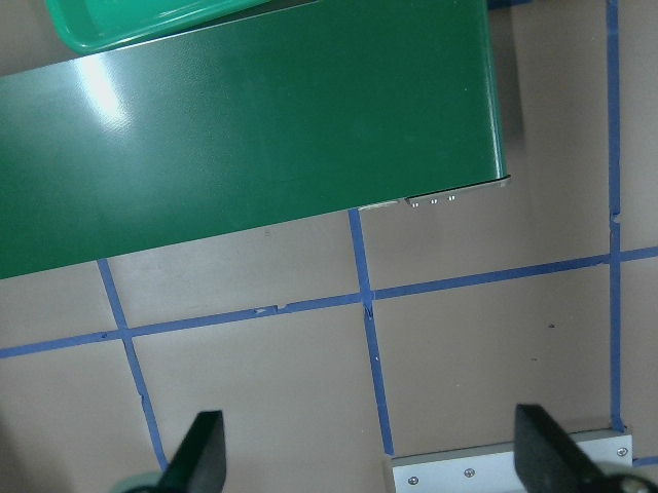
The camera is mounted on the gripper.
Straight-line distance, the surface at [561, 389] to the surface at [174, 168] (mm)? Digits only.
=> 432
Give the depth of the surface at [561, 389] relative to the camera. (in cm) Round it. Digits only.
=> 49
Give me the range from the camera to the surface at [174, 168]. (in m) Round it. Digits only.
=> 0.37
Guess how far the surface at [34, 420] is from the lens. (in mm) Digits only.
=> 515
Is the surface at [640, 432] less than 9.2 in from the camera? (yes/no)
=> No.
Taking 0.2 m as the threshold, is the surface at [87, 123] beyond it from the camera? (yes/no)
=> Yes.
